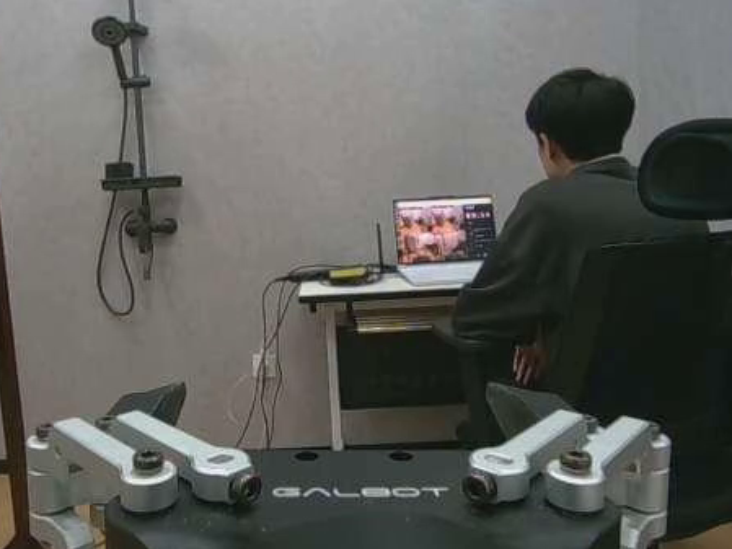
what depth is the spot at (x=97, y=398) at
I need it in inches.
About 92.0 inches from the camera.
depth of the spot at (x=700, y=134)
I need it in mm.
Somewhere near 960 millimeters.
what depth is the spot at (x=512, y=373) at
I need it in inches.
Looks like 63.1 inches.
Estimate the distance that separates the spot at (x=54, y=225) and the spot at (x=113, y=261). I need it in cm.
They're about 25.4 centimeters apart.
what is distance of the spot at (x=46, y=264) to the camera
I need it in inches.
Approximately 89.1 inches.
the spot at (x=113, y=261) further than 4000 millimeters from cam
no
